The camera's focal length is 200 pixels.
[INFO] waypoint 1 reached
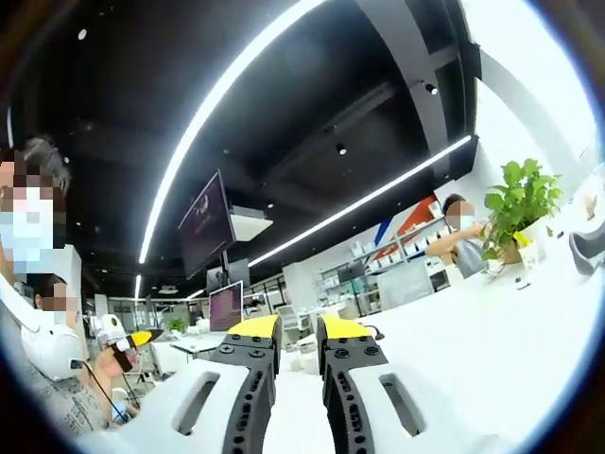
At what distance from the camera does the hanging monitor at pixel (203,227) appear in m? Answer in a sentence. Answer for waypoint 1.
The distance between the lens and the hanging monitor at pixel (203,227) is 0.90 metres.

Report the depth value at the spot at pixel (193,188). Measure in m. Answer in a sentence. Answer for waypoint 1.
Looking through the camera, the spot at pixel (193,188) is about 2.90 metres away.

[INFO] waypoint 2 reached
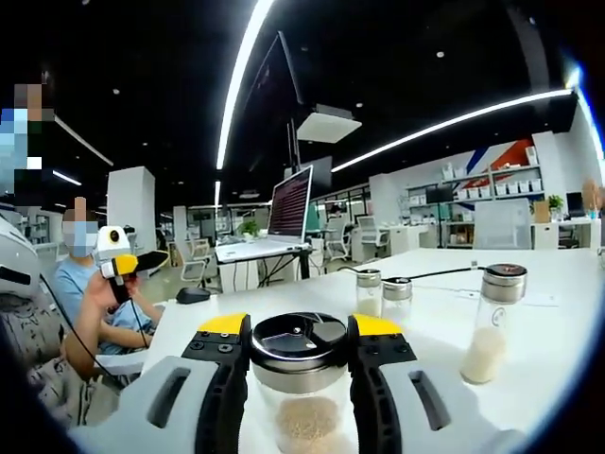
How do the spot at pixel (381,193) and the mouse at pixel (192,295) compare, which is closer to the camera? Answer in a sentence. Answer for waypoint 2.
Of the spot at pixel (381,193) and the mouse at pixel (192,295), the shallower in depth is the mouse at pixel (192,295).

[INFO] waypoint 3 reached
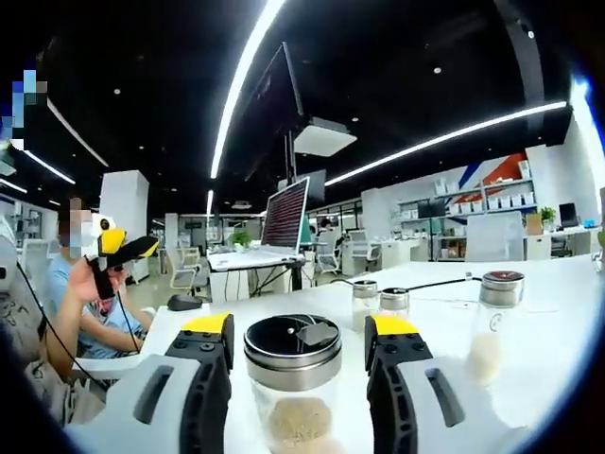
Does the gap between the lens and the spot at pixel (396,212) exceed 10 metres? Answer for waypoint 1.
no

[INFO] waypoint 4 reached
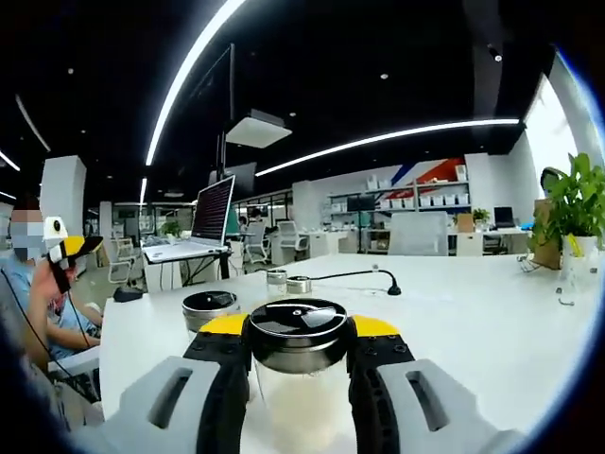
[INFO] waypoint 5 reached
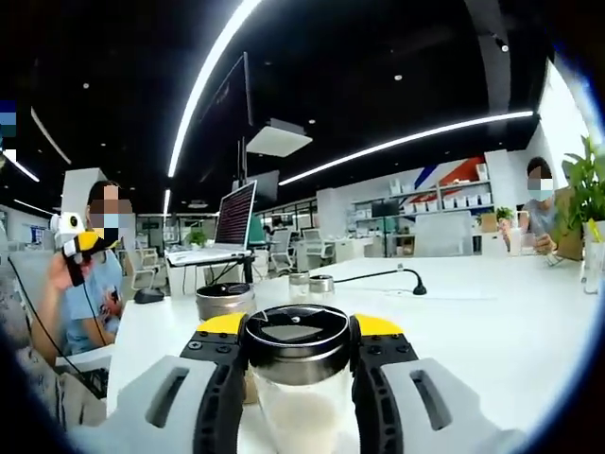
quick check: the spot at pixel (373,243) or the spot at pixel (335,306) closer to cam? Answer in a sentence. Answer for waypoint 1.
In the depth comparison of the spot at pixel (373,243) and the spot at pixel (335,306), the closer one is the spot at pixel (335,306).

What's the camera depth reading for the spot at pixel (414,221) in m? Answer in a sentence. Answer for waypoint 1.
The camera is separated from the spot at pixel (414,221) by 4.78 metres.

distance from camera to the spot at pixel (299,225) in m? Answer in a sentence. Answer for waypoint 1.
Relative to the camera, the spot at pixel (299,225) sits at a depth of 4.92 metres.

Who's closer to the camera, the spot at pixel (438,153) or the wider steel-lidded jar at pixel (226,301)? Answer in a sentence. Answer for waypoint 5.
Comparing the spot at pixel (438,153) and the wider steel-lidded jar at pixel (226,301), the smaller distance from the camera belongs to the wider steel-lidded jar at pixel (226,301).

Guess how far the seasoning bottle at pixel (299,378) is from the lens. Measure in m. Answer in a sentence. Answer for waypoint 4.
The distance between the lens and the seasoning bottle at pixel (299,378) is 0.08 metres.

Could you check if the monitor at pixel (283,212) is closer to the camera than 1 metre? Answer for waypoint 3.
yes

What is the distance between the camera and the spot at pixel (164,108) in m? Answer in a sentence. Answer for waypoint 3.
The estimated depth of the spot at pixel (164,108) from the camera is 2.13 metres.

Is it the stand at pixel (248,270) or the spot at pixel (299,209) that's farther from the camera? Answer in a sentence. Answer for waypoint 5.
Of the stand at pixel (248,270) and the spot at pixel (299,209), the one farther from the camera is the spot at pixel (299,209).

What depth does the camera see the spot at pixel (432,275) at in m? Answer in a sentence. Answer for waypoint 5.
From where the picture was taken, the spot at pixel (432,275) is about 0.54 metres away.

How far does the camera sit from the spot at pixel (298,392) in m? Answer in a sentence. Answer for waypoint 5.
The estimated depth of the spot at pixel (298,392) from the camera is 0.07 metres.

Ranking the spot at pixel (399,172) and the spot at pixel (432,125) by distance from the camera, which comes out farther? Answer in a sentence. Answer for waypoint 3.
Ranking the spot at pixel (399,172) and the spot at pixel (432,125) by depth, the farther comes out as the spot at pixel (399,172).

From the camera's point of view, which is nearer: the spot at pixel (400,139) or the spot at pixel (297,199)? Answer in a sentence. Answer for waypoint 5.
Out of the spot at pixel (400,139) and the spot at pixel (297,199), closest to the camera is the spot at pixel (400,139).

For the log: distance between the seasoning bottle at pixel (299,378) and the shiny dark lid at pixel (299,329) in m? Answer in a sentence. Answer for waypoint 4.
The seasoning bottle at pixel (299,378) and the shiny dark lid at pixel (299,329) are 0.03 metres apart.

